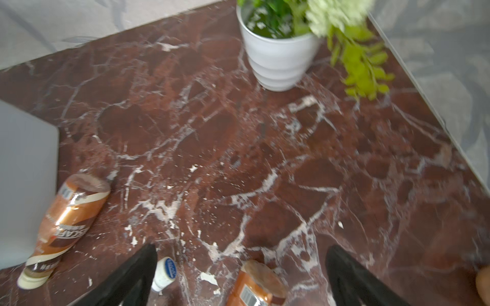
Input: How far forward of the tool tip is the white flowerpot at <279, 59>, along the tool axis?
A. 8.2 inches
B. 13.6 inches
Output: A. 8.2 inches
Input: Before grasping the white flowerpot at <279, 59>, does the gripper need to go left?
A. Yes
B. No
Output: B. No
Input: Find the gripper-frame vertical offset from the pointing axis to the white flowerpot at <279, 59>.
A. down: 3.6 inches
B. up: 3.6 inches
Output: B. up: 3.6 inches
